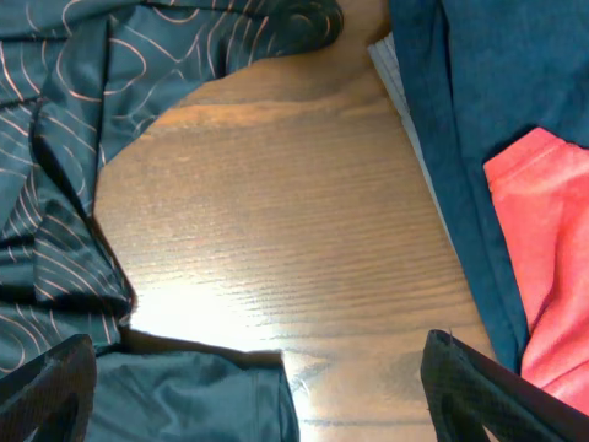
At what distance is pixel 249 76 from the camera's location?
0.944 feet

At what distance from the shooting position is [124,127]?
0.918ft

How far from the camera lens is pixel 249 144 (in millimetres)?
290

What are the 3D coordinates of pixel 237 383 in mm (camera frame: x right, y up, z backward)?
(-43, -121, -295)

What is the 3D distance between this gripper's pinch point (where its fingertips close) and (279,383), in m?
0.220

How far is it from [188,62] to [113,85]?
0.188ft

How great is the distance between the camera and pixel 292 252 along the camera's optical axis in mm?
296

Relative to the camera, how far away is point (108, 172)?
0.280 meters

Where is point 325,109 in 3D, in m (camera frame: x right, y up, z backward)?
(0.022, 0.081, -0.294)

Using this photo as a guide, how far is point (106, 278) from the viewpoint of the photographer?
11.11 inches

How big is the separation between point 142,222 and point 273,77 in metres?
0.142

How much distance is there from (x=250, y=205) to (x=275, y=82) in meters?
0.091

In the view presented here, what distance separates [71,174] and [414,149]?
0.252m

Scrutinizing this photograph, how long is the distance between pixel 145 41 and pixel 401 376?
31.2 cm

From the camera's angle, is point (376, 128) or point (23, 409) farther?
point (376, 128)

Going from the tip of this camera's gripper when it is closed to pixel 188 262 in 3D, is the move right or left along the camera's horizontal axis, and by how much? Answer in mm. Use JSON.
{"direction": "left", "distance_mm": 69}

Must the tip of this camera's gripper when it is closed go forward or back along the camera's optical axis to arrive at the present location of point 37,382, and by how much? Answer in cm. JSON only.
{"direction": "back", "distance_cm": 2.7}

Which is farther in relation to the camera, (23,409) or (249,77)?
(249,77)

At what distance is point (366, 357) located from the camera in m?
0.304

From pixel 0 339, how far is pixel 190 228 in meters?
0.165

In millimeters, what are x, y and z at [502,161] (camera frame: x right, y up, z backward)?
(144, 42, -291)

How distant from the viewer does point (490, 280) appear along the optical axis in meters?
0.300

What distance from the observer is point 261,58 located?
28.7cm

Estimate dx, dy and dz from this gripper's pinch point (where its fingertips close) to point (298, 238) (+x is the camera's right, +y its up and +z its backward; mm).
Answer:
(12, 21, -201)

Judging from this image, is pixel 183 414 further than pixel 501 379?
Yes
